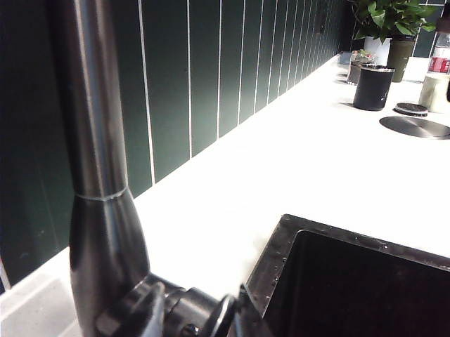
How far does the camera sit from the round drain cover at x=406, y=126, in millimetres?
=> 740 millimetres.
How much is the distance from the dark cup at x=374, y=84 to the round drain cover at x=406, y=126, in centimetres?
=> 14.3 centimetres.
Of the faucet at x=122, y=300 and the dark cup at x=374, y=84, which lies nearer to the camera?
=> The faucet.
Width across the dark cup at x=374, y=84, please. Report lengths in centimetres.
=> 7.6 centimetres.
